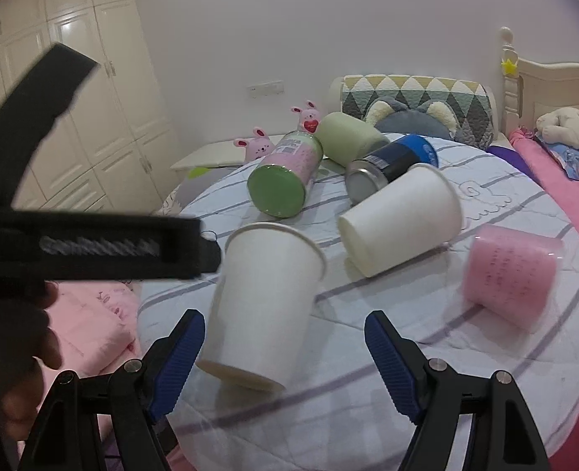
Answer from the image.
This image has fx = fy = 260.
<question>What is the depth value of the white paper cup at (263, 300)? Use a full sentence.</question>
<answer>The white paper cup at (263, 300) is at a depth of 0.126 m.</answer>
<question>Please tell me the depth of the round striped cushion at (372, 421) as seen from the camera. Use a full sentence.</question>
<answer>The round striped cushion at (372, 421) lies at roughly 0.104 m from the camera.</answer>
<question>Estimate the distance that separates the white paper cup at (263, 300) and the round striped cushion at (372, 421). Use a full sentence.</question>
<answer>The vector from the white paper cup at (263, 300) to the round striped cushion at (372, 421) has a length of 0.088 m.</answer>
